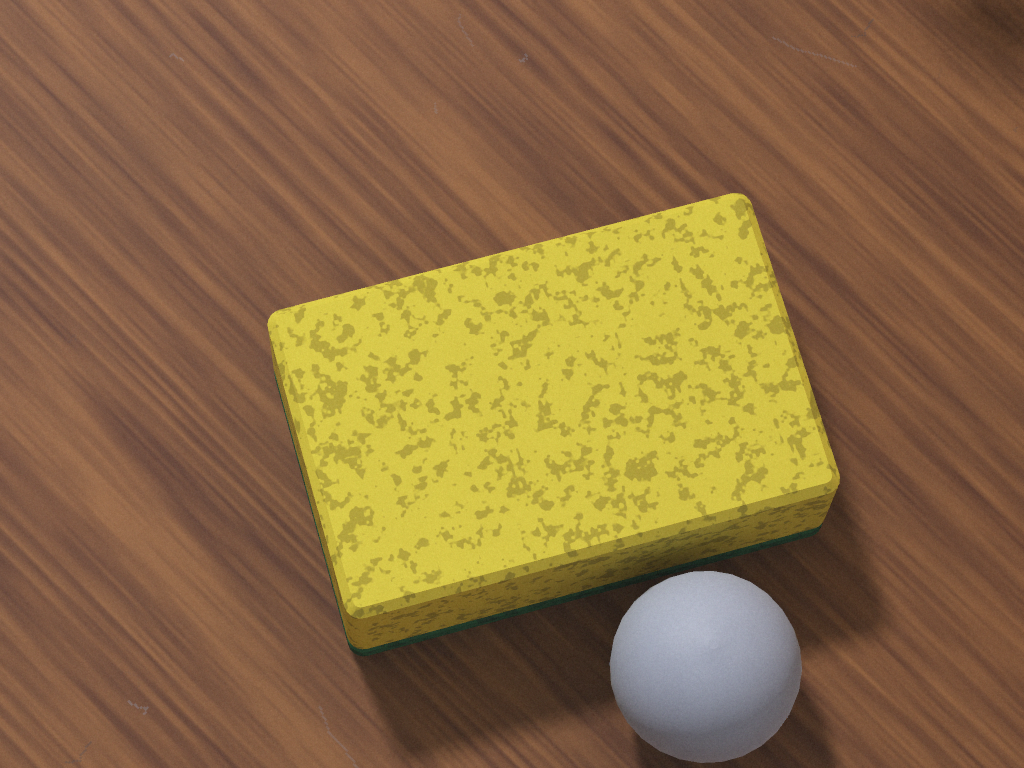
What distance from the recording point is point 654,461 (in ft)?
2.433

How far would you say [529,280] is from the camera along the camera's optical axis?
0.754 meters

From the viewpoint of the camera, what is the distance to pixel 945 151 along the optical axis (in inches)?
31.82

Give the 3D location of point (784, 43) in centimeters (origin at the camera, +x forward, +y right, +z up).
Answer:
(81.6, 6.7, 8.3)

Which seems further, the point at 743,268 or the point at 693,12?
the point at 693,12

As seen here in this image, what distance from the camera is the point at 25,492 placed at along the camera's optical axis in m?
0.776

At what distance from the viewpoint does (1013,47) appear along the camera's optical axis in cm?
81.7

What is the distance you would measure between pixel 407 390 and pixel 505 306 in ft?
0.097

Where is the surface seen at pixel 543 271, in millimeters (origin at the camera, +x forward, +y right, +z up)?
(755, 7, 25)

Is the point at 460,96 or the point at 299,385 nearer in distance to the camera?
the point at 299,385

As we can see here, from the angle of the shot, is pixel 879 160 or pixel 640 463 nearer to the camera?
pixel 640 463

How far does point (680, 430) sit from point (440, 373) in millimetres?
55

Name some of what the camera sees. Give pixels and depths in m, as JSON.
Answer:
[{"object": "sponge", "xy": [551, 423], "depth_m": 0.744}]

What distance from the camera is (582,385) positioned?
2.449 ft

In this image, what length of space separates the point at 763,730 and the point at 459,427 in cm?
9.5

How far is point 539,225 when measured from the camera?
80.0 centimetres

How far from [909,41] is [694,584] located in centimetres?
16.2

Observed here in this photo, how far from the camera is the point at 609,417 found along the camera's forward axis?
0.744 meters
